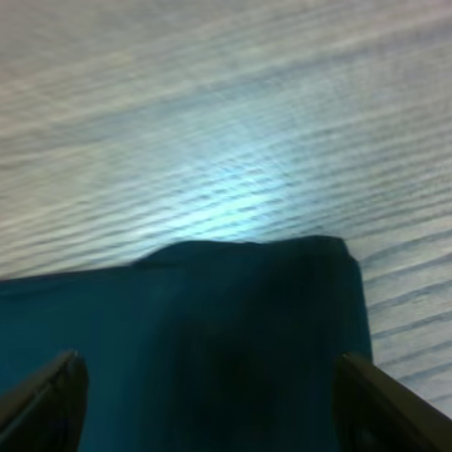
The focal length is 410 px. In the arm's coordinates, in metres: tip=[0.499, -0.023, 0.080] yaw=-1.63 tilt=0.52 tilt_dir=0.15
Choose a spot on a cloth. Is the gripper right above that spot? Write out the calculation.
Cloth: at (209, 328)
Where the gripper would land: (229, 320)
Offset right in the picture ~ -0.009 m
Offset up in the picture ~ -0.004 m
Picture right, in the arm's axes = (cos(yaw), sin(yaw)) = (cos(-1.63), sin(-1.63)) = (-0.059, -0.998)
Picture up, in the arm's axes = (-sin(yaw), cos(yaw)) = (0.998, -0.059)
Move = offset right * picture right + offset up * picture up = -0.009 * (-0.059, -0.998) + (-0.004) * (0.998, -0.059) = (-0.003, 0.009) m
New position = tip + move = (0.499, -0.023) + (-0.003, 0.009) = (0.496, -0.014) m
Distance to move = sqrt((-0.003)**2 + 0.009**2) = 0.009 m
Lined up (within 0.02 m)? 0.009 < 0.02, so yes
